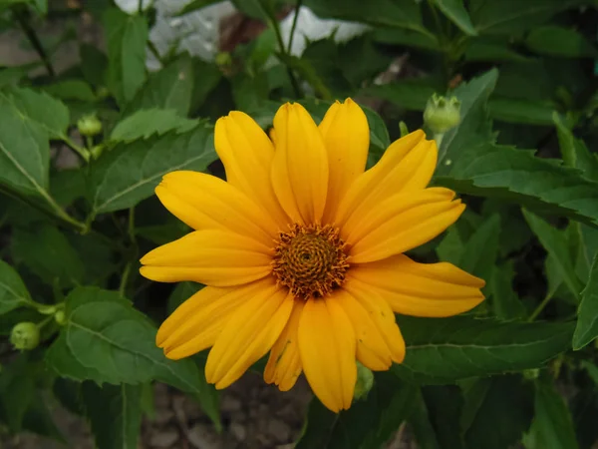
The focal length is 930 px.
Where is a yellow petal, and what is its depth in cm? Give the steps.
Location: (419, 286)
Opposite edges: (347, 274), (482, 296)
Apparent size = sqrt((482 - 347)^2 + (296 - 274)^2) = 137 px
True size ≈ 2.8 cm
Distance = focal length * true size / apparent size = 930 * 2.8 / 137 = 19.0 cm
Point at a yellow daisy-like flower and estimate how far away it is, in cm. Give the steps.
Location: (305, 251)
Opposite edges: (158, 332), (451, 195)
Apparent size = sqrt((451 - 158)^2 + (332 - 195)^2) = 323 px
True size ≈ 6.9 cm
Distance = focal length * true size / apparent size = 930 * 6.9 / 323 = 19.9 cm
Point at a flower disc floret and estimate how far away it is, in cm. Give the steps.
Location: (310, 260)
Opposite edges: (273, 273), (346, 247)
Apparent size = sqrt((346 - 273)^2 + (273 - 247)^2) = 77 px
True size ≈ 1.7 cm
Distance = focal length * true size / apparent size = 930 * 1.7 / 77 = 20.5 cm
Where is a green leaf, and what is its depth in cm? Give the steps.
Location: (475, 346)
Opposite edges: (392, 368), (569, 340)
Apparent size = sqrt((569 - 392)^2 + (368 - 340)^2) = 179 px
True size ≈ 4.2 cm
Distance = focal length * true size / apparent size = 930 * 4.2 / 179 = 21.8 cm
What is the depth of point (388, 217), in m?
0.192
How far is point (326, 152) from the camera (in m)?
0.197
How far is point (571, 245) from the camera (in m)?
0.258
